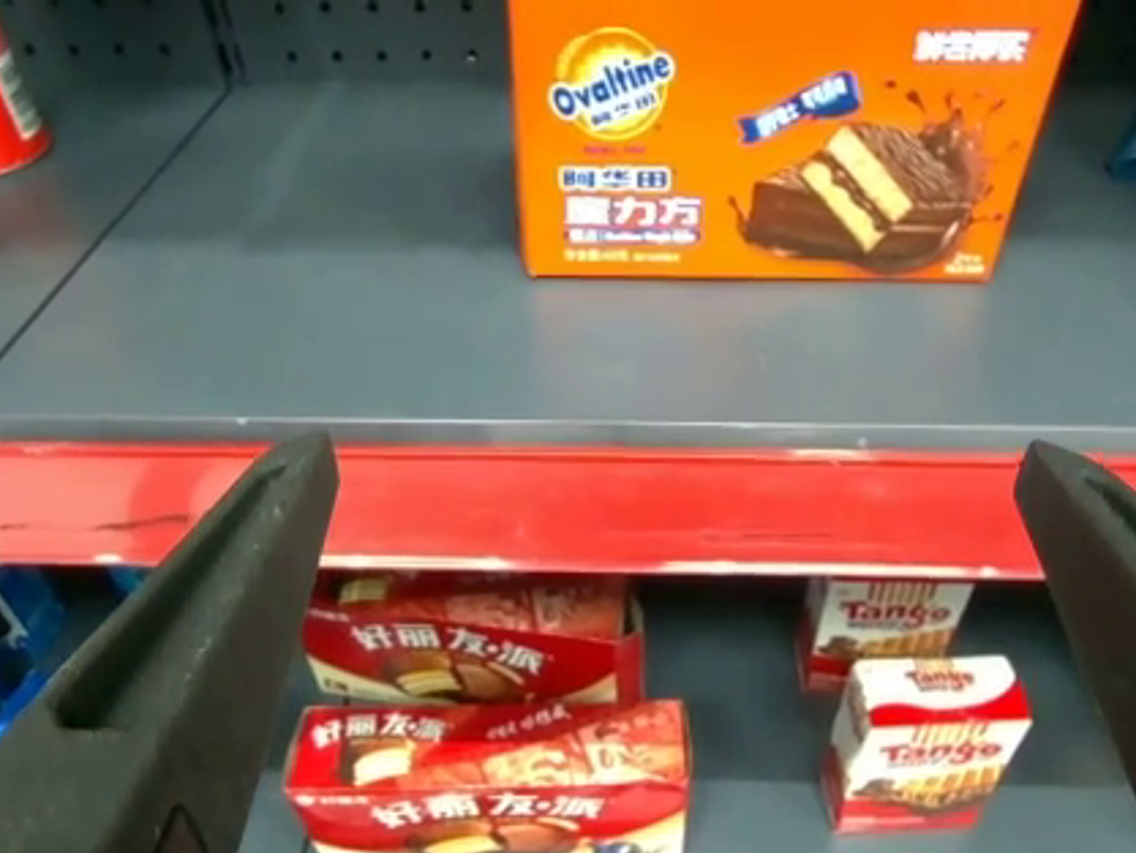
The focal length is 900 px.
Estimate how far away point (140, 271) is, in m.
0.362
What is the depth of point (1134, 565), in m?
0.096
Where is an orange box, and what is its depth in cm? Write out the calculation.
Location: (766, 140)
Edge pixels: (518, 140), (1033, 140)
Size in pixels = 1033 - 518 = 515 px
Real size ≈ 17.4 cm
Depth = focal length × real size / size in pixels = 900 × 17.4 / 515 = 30.4 cm
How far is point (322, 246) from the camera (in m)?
0.373
